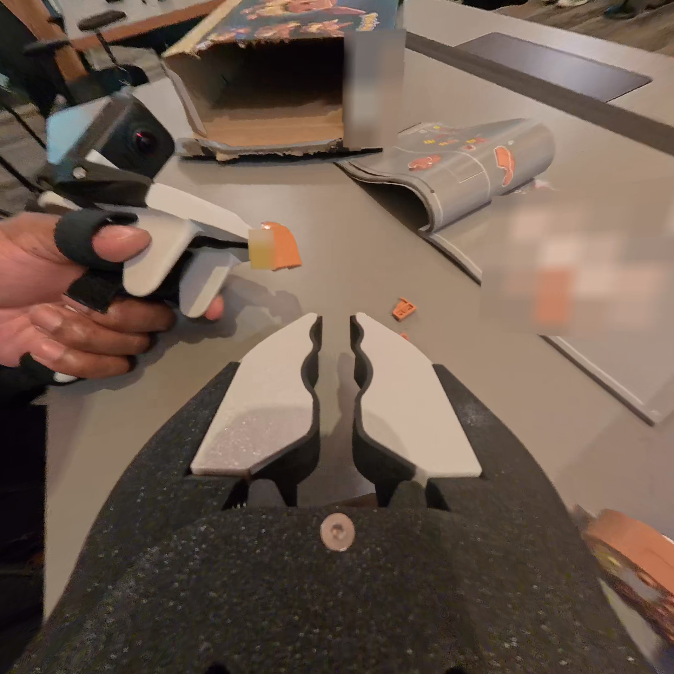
depth reading for the table near x=346, y=255 ... 24.5 centimetres
closest between the spot at x=649, y=538 and the curled instruction booklet near x=474, y=164 ... the spot at x=649, y=538
the torn cardboard box near x=270, y=109 z distance from camera ... 39.6 centimetres
depth to the spot at x=486, y=131 ... 25.5 centimetres
depth of the spot at x=57, y=343 ... 15.9 centimetres
camera-to-spot at x=517, y=13 distance ... 272.8 centimetres
nearest pick (the spot at x=325, y=489, the spot at x=282, y=55) ... the spot at x=325, y=489
line length the torn cardboard box near x=270, y=109 to the table near x=346, y=255 ... 30.7 centimetres
